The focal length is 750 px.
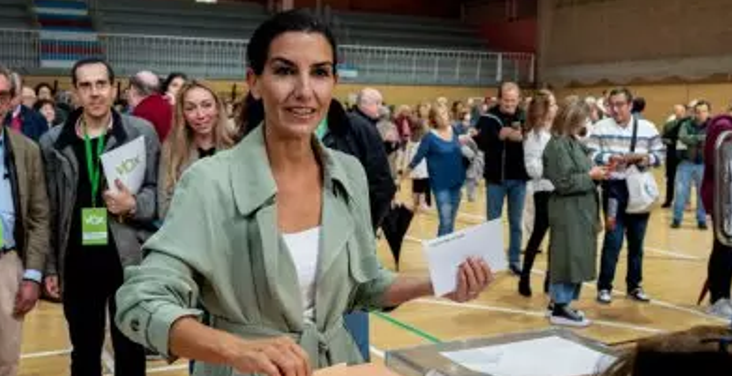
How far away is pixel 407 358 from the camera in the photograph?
6.12ft

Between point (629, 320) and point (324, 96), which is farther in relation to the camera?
point (629, 320)

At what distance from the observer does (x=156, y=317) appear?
1.34 m

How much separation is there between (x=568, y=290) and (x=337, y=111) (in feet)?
10.2

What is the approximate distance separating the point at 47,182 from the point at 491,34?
24.2 meters

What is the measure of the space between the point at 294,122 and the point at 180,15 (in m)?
21.9

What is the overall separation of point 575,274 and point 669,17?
16149mm

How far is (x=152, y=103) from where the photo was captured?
4.69 meters

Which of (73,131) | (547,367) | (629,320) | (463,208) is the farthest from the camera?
(463,208)

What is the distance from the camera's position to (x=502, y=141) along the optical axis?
7122 mm

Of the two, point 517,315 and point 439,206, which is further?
point 439,206

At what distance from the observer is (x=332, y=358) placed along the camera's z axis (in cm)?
164

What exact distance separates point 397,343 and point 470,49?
21.1 m

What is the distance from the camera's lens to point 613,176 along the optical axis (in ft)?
20.0

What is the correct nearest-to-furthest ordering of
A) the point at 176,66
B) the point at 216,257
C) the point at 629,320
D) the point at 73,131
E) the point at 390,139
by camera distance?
the point at 216,257 → the point at 73,131 → the point at 629,320 → the point at 390,139 → the point at 176,66

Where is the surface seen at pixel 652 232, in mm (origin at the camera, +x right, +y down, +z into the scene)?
(3687, 575, 10087)

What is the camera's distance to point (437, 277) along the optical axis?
1663mm

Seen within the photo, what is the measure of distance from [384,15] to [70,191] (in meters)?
23.0

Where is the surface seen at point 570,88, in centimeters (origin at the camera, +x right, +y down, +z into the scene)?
(593, -291, 2247)

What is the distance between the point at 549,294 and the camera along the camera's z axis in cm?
624

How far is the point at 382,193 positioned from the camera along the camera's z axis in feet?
12.4

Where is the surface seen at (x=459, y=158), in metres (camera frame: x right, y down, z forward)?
(0.95, -0.31, 7.80)

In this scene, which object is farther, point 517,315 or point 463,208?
point 463,208
